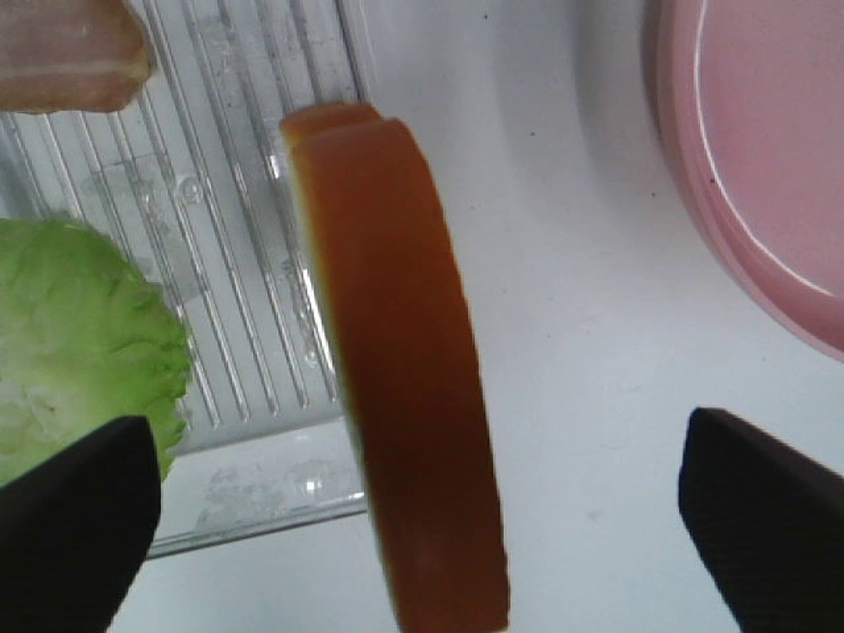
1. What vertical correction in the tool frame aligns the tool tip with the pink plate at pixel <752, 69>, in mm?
Up by 63 mm
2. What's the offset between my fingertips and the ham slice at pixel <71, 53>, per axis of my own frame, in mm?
Left by 106 mm, up by 68 mm, forward by 116 mm
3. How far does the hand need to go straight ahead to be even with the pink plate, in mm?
Approximately 120 mm
